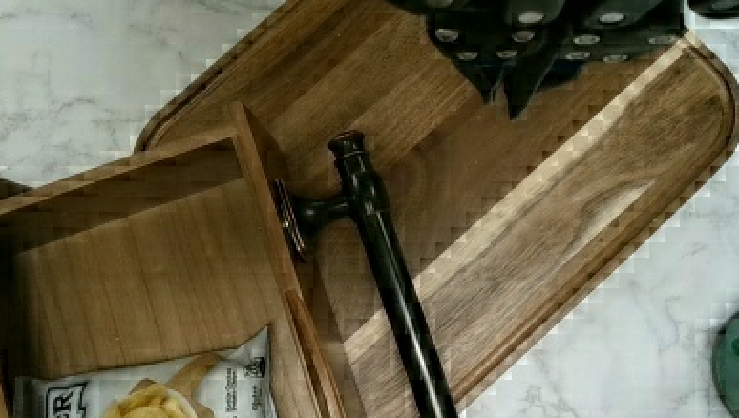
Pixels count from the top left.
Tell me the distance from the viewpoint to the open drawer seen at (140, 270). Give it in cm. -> 42.3 centimetres
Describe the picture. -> A black gripper is above a wooden board on a marble-look surface, next to a wooden drawer with a dark bar handle and a bag of chips inside.
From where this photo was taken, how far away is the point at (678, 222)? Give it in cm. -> 42.6 centimetres
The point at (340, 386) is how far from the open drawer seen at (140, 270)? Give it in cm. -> 17.3 centimetres
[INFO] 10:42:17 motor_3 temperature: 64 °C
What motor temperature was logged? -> The logged motor temperature was 64 °C.
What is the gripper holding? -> The gripper isn't holding anything.
